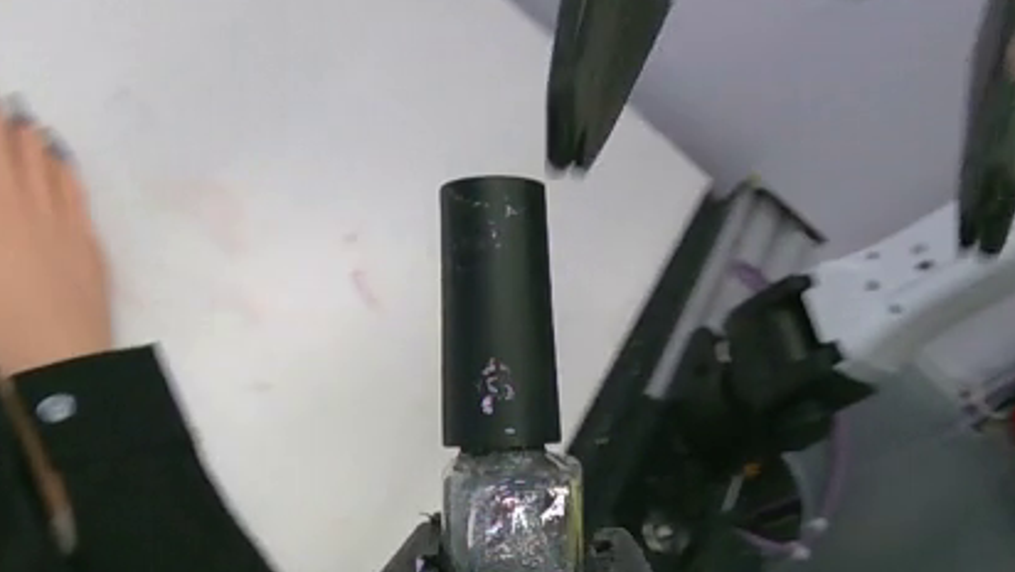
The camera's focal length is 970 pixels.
Based on the photo, the length of the black cap is estimated at 4 cm.
The glittery nail polish bottle lies at roughly 12 cm from the camera.
The black cap has a depth from the camera of 12 cm.
